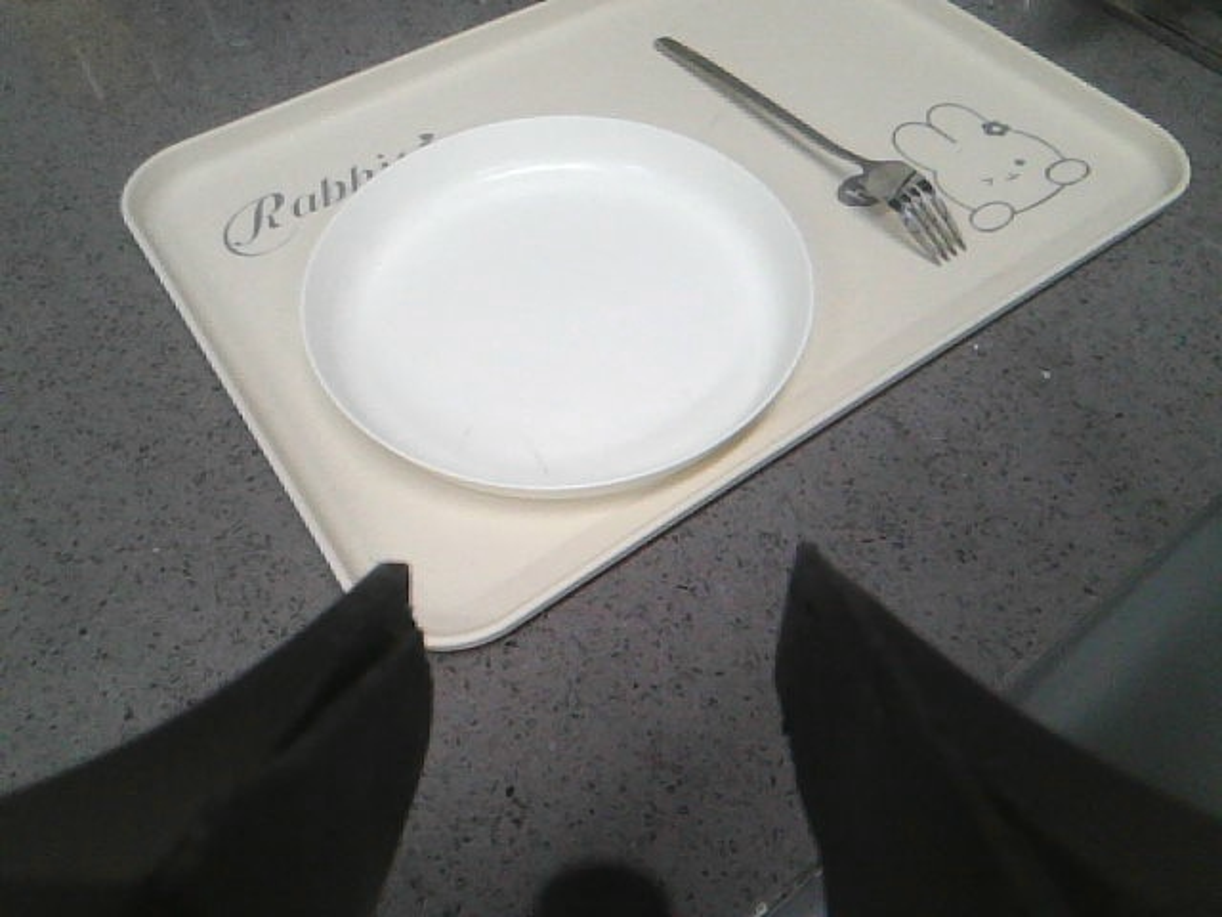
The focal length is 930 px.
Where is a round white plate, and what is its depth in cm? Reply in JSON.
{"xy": [554, 306], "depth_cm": 35.3}
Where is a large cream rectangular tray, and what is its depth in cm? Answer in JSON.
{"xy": [226, 211], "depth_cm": 38.9}
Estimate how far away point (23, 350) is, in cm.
35.0
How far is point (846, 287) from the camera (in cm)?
36.0
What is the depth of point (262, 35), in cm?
46.8
